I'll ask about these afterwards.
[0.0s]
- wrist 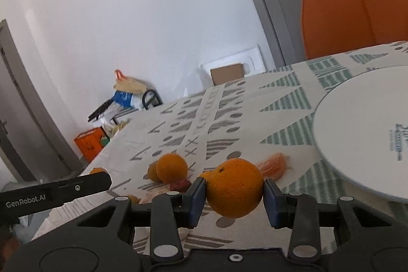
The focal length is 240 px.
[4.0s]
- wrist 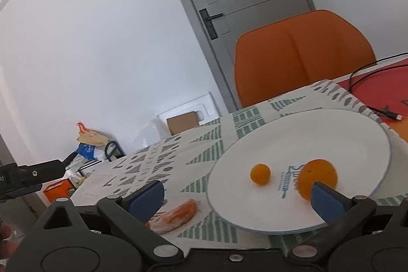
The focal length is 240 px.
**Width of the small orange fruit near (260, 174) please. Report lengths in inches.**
Approx. 1.0 inches.

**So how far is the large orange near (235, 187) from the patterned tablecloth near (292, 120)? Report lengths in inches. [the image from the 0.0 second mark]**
Approx. 7.8 inches.

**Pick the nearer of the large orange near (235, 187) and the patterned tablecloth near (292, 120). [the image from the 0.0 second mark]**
The large orange.

